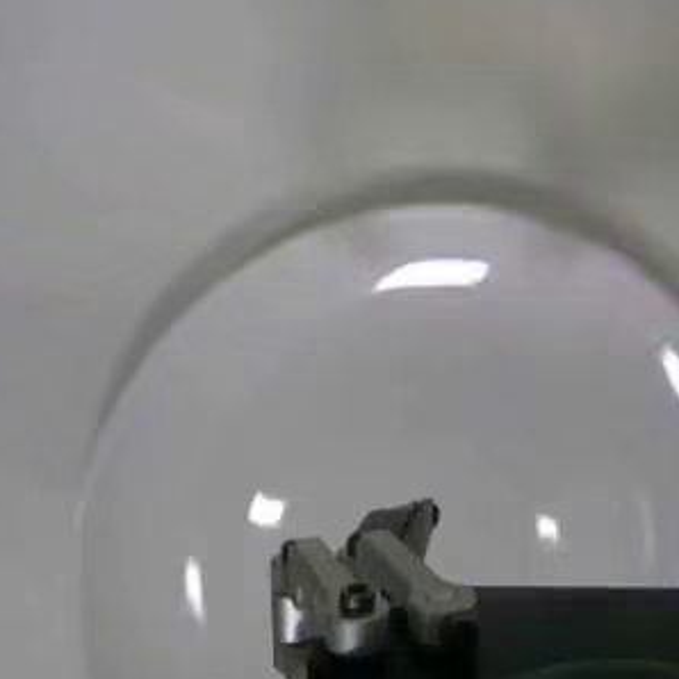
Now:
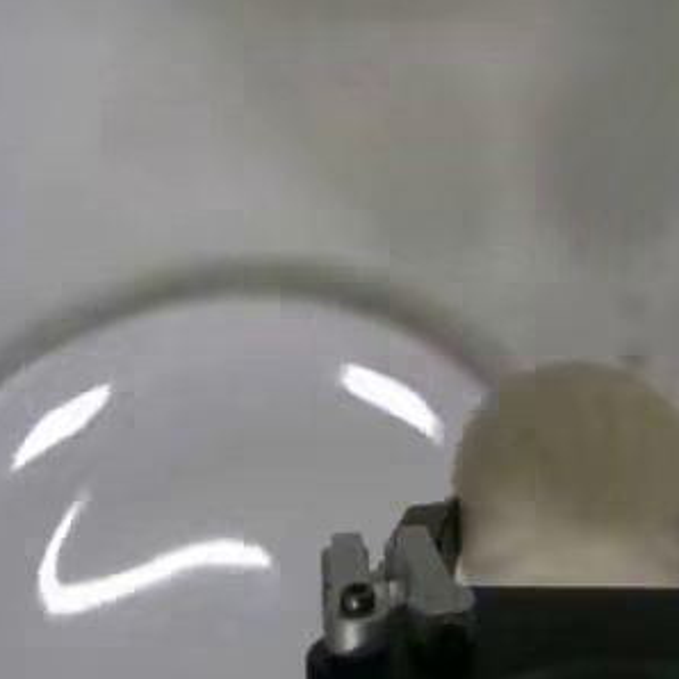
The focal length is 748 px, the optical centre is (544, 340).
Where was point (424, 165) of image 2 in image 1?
[658, 113]
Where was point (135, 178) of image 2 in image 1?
[372, 89]
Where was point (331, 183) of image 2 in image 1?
[563, 119]
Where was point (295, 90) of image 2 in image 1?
[539, 17]
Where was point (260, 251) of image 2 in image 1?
[486, 181]
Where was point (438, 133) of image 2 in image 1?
[675, 81]
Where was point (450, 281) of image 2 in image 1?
[668, 237]
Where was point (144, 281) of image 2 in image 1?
[369, 196]
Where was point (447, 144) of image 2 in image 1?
out of view
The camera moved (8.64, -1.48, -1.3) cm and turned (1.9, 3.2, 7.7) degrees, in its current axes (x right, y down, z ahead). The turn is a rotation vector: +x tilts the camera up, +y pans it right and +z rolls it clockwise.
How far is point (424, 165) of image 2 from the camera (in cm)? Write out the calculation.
Match in image 1: (658, 113)
Lens distortion: small
With the camera's turn undone = (658, 113) rotated by (-1.9, -3.2, -7.7) degrees = (586, 131)
Parallax in x = 586 - 424 = 162 px
Pixels from centre = 586 - 544 = 42 px
Depth = (focal length · move right - pixels from centre · move ahead) / parallax = (748 · 8.64 - 42 · (-1.3)) / 162 = (6462.72 - (-54.6)) / 162 = 6517.32 / 162 = 40.2 cm
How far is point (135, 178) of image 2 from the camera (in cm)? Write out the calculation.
Match in image 1: (372, 89)
Lens distortion: small
With the camera's turn undone = (372, 89) rotated by (-1.9, -3.2, -7.7) degrees = (299, 141)
Parallax in x = 299 - 135 = 164 px
Pixels from centre = 299 - 544 = -245 px
Depth = (focal length · move right - pixels from centre · move ahead) / parallax = (748 · 8.64 - (-245) · (-1.3)) / 164 = (6462.72 - 318.5) / 164 = 6144.22 / 164 = 37.5 cm
